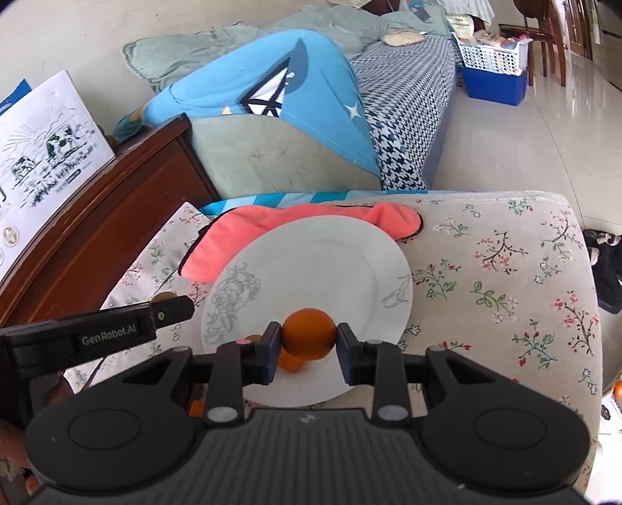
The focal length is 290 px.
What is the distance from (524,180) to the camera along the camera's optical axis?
0.728m

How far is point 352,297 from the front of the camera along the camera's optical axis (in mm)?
253

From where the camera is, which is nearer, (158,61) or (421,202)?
(421,202)

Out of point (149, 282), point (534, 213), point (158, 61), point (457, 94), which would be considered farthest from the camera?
point (457, 94)

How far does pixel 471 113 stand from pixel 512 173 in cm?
60.8

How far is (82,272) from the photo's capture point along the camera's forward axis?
1.094 ft

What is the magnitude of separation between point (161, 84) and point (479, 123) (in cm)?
129.7

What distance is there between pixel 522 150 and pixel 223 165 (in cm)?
108.5

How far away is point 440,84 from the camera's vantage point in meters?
0.832

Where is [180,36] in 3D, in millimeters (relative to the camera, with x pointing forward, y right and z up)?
(630, -389, 697)

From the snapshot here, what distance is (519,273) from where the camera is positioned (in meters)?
0.211

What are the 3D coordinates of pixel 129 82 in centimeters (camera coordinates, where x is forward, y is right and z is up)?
(61.1, -52.1, 52.9)

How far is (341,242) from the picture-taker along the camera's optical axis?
0.294 metres

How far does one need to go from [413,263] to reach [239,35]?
1.032 metres

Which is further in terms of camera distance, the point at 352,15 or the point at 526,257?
the point at 352,15

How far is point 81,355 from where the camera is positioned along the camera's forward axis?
0.092 m

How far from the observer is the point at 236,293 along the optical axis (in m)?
0.298

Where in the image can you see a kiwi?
(254, 338)
